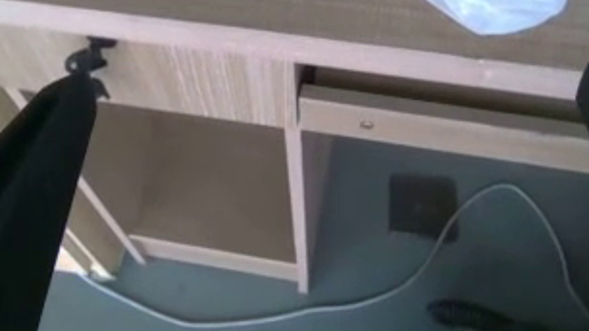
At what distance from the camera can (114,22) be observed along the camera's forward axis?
16.19 inches

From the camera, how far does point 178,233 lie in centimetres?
95.6

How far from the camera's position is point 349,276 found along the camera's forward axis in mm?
1040

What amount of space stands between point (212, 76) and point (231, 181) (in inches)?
20.49

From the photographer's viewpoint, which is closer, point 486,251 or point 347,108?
point 347,108

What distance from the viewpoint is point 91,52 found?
44.5 centimetres

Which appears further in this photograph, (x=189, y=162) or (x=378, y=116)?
(x=189, y=162)

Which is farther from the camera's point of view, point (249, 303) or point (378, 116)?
point (249, 303)

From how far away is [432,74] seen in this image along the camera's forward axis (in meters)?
0.404

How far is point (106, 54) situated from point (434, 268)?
727 mm

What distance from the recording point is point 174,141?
1.014 meters

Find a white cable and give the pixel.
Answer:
[243, 322]

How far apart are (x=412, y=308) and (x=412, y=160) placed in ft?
0.855

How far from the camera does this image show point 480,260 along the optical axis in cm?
104.7

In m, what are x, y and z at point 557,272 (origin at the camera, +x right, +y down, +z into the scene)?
(0.424, 0.170, 1.039)

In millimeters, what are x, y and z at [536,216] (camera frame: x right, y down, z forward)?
(408, 84, 1080)

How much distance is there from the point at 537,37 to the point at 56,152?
0.339m

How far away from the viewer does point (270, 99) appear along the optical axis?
19.32 inches
